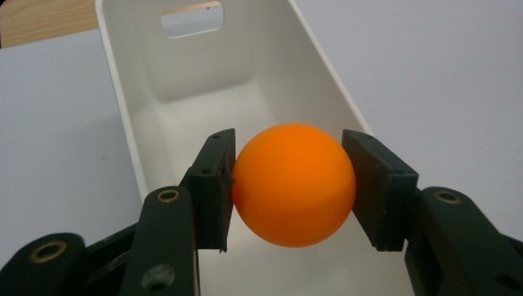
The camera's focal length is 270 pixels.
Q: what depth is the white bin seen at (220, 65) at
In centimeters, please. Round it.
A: 21cm
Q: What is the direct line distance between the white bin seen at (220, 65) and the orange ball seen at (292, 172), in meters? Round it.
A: 0.15m
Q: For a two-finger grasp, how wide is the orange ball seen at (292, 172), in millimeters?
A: 39mm
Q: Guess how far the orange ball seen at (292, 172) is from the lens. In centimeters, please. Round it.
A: 8cm
